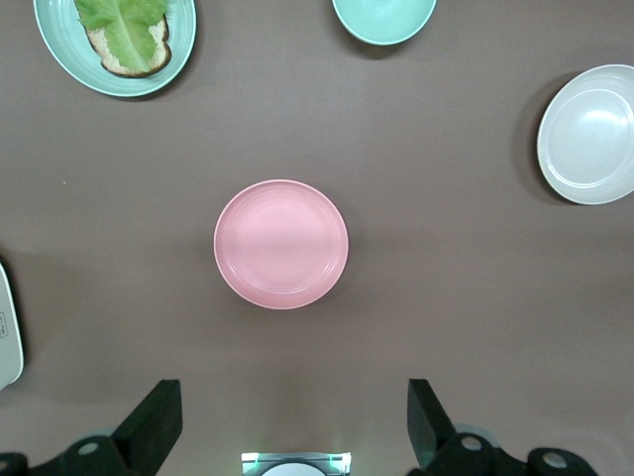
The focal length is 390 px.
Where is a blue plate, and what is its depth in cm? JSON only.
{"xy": [379, 22], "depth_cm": 50.3}
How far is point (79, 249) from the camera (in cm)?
57.6
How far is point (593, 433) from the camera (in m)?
0.70
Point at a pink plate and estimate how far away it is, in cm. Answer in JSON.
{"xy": [280, 238], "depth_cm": 58.5}
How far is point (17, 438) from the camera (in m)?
0.65
